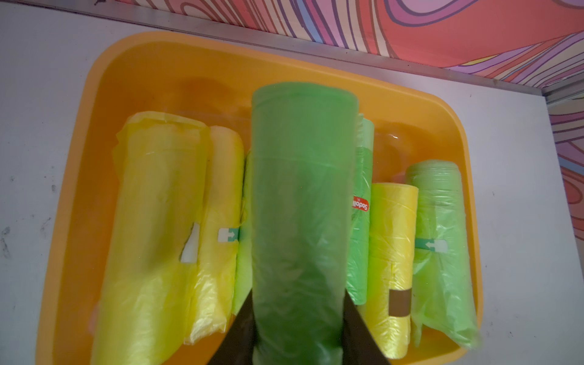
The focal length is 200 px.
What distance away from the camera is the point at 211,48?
159 mm

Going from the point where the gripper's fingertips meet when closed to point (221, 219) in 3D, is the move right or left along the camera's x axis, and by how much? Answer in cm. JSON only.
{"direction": "left", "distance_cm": 5.7}

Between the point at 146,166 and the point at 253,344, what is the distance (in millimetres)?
108

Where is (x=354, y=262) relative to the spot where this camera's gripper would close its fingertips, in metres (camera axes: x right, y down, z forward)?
(0.048, 0.010, 0.065)

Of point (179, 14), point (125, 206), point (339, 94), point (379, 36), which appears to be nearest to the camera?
point (339, 94)

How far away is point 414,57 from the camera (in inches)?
13.30

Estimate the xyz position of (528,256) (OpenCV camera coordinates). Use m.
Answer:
(0.392, 0.120, 0.339)

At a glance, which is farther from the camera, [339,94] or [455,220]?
[455,220]

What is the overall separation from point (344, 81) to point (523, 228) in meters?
0.408

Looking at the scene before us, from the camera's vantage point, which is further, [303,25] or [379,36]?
[379,36]

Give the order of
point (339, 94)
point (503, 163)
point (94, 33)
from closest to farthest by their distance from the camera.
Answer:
1. point (339, 94)
2. point (94, 33)
3. point (503, 163)

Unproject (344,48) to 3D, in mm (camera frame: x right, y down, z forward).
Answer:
(79, -188, 312)

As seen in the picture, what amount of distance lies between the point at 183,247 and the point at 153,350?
51mm

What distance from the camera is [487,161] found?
343 mm

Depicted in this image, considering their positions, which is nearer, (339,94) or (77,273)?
(339,94)

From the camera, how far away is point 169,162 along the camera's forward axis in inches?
4.89

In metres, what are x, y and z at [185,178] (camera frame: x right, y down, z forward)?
(-0.068, -0.001, 0.130)

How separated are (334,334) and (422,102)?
0.242m

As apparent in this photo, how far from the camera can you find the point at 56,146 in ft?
0.605

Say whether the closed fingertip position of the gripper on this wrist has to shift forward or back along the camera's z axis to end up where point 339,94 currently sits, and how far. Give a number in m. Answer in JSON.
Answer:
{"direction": "back", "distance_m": 0.034}

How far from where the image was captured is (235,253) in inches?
6.82

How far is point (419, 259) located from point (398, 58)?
0.303 metres

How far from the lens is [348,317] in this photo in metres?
0.071

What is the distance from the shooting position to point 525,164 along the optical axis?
37.0 centimetres

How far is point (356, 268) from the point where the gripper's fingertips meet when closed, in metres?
0.083

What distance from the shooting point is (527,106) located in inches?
15.62

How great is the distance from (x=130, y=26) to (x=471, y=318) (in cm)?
41.7
